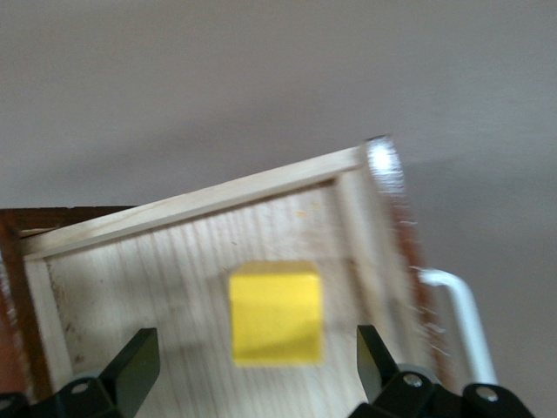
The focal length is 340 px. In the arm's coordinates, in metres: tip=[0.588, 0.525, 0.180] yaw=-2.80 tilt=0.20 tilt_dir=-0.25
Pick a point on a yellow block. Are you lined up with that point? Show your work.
Yellow block: pixel (275, 295)
Where the gripper would land: (269, 314)
Error right in the picture ≈ 0.004 m
Error up in the picture ≈ 0.010 m
Picture right, in the arm's axes = (cos(yaw), sin(yaw)) = (cos(-2.80), sin(-2.80)) = (-0.942, -0.335)
Picture up, in the arm's axes = (-sin(yaw), cos(yaw)) = (0.335, -0.942)
Move = error right · picture right + error up · picture up = 0.004 · (-0.942, -0.335) + 0.010 · (0.335, -0.942) = (0.000, -0.011) m
Target = tip + move = (0.588, 0.525) + (0.000, -0.011) = (0.588, 0.514) m
Distance to move = √(0.000² + (-0.011)²) = 0.011 m
Lined up (within 0.02 m)? 0.011 < 0.02, so yes
